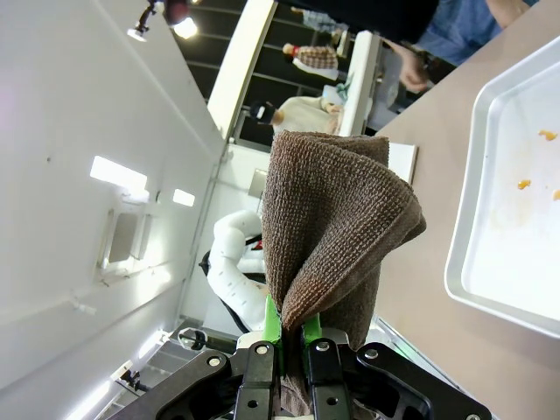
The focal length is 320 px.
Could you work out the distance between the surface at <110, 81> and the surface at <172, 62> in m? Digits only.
1.06

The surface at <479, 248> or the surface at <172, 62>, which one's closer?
surface at <479, 248>

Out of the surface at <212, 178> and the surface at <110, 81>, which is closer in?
surface at <110, 81>

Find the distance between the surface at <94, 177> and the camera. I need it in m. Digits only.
2.31

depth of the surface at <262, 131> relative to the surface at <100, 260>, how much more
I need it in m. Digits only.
3.42

